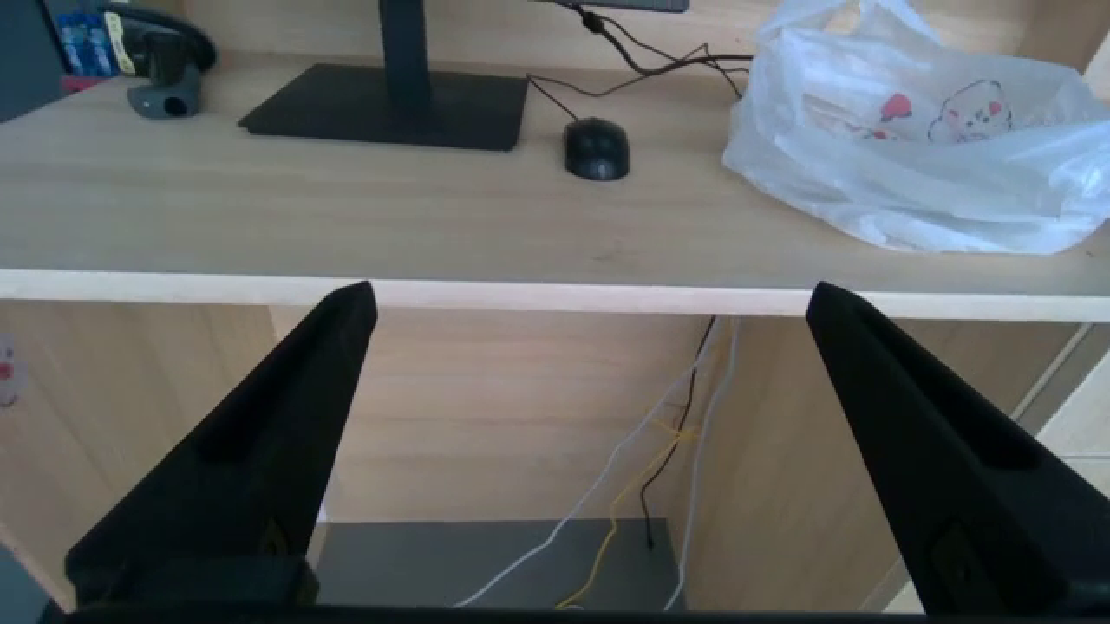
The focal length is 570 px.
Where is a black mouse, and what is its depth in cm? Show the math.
Location: (595, 139)
Edge pixels: (564, 149), (628, 149)
Size in the image = 628 − 564 = 64 px
Real size ≈ 5.0 cm
Depth = focal length × real size ÷ size in the image = 570 × 5.0 ÷ 64 = 44.5 cm
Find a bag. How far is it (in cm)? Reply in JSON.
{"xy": [961, 122], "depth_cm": 52.0}
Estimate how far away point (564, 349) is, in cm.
97.1
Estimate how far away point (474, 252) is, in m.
0.338
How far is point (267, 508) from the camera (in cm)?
8.1
